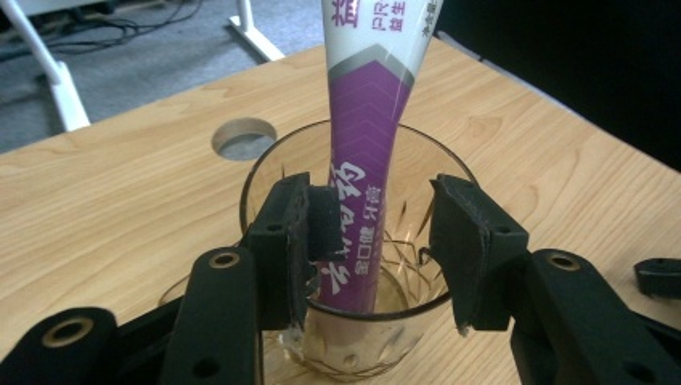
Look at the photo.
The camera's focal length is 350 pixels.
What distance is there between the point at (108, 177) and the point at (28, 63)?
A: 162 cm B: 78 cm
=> A
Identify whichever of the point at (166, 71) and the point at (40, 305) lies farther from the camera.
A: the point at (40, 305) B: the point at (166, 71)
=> B
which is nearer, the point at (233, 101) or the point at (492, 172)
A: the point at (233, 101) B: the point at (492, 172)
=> B
